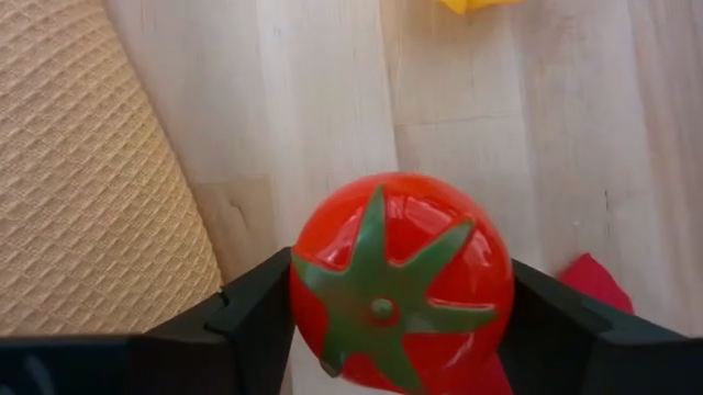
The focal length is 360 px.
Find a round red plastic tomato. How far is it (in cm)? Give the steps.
Pixel: (401, 279)
Edge pixels: (290, 283), (512, 283)
Span in the image = 512 - 290 = 222 px
Real span ≈ 4.9 cm
Distance = focal length × real span / span in the image = 360 × 4.9 / 222 = 7.9 cm
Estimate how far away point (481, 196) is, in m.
0.143
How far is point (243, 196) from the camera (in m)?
0.135
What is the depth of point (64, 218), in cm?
9.9
